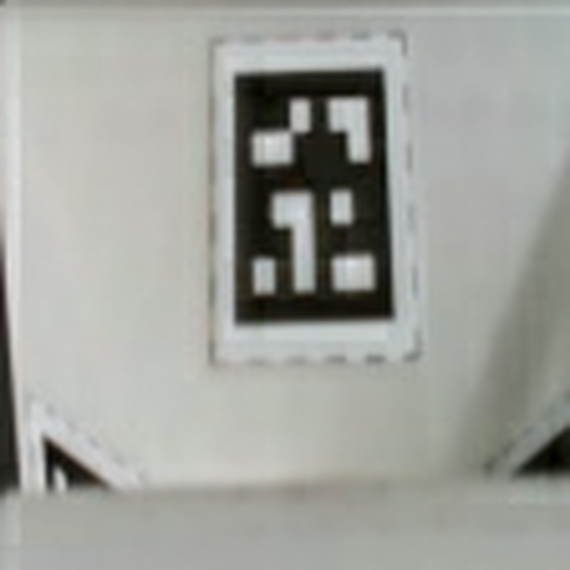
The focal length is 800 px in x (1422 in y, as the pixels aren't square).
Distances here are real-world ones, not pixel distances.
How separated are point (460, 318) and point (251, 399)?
27mm

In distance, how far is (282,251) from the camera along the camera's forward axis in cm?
10.3

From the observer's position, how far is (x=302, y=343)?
0.102 meters

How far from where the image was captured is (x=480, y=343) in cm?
10.4

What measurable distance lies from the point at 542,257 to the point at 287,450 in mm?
36

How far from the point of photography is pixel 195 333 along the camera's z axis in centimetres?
10.3

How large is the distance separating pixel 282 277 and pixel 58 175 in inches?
1.21

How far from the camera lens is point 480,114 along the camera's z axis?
10.5 centimetres

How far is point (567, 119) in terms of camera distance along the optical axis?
106mm

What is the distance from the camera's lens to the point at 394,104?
0.104 m

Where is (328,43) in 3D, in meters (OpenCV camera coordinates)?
(0.006, -0.018, 0.105)

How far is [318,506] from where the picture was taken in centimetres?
5.6

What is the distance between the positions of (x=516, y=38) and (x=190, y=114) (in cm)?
4.2

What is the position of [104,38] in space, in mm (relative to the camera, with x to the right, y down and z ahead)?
(-24, -18, 106)

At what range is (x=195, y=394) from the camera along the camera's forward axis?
104 millimetres

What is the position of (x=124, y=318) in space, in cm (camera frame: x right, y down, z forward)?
(-2.1, 0.2, 10.5)
